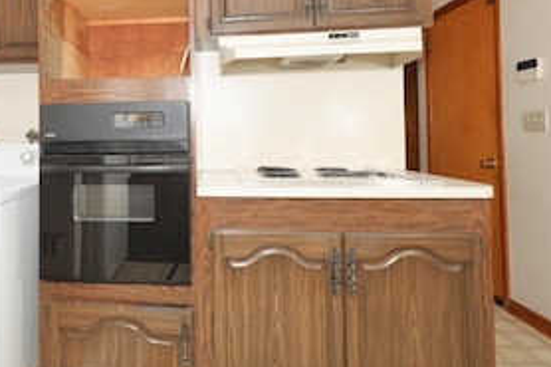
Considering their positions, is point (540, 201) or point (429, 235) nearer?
point (429, 235)

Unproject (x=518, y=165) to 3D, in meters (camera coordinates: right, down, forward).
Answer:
(1.40, -0.14, 3.23)

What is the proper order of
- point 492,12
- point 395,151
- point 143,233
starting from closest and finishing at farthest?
point 143,233
point 395,151
point 492,12

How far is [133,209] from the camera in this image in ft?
6.06

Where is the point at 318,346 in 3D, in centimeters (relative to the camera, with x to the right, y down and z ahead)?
(13, 60, 194)

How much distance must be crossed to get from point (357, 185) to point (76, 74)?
1363 mm

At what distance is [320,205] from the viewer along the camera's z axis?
1.88 metres

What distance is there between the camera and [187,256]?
1.86 metres

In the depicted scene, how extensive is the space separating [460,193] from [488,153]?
1.74 m

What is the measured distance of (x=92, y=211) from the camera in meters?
1.84

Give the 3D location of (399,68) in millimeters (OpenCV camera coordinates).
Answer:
(605, -619, 2603)

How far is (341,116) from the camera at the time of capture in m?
2.64

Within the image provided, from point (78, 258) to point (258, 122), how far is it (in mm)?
1217

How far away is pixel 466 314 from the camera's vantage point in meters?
1.97

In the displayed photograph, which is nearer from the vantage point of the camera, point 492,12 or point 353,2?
point 353,2

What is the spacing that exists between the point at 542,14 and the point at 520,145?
0.76 m

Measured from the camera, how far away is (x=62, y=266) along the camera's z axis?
1821mm

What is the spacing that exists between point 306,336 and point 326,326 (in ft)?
0.28

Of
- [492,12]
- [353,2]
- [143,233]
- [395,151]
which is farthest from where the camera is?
[492,12]

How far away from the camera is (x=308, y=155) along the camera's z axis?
2.64 m

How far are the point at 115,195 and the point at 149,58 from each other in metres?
0.90

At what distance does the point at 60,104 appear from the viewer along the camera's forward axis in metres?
1.77
